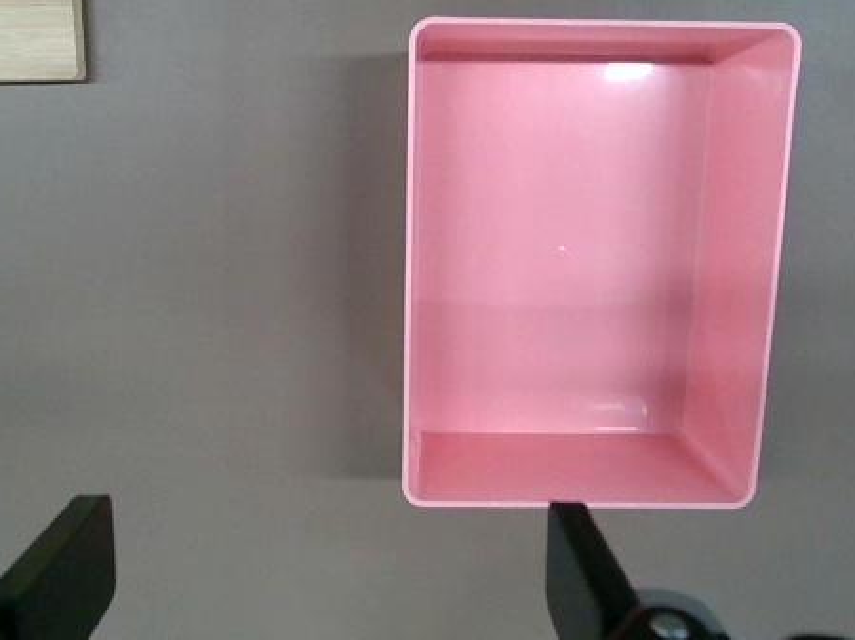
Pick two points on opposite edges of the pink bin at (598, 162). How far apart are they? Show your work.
Real span ≈ 25.9 cm
Edge pixels: (407, 261), (775, 267)
Span in the image = √((775 − 407)² + (267 − 261)²) = 368 px
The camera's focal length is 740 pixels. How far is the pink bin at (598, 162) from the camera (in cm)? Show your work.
Depth = focal length × real span / span in the image = 740 × 25.9 / 368 = 52.1 cm
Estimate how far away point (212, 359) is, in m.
0.588
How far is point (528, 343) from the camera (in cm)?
58.5
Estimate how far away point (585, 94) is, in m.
0.555
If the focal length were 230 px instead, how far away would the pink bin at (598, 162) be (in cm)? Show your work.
Depth = focal length × real span / span in the image = 230 × 25.9 / 368 = 16.2 cm
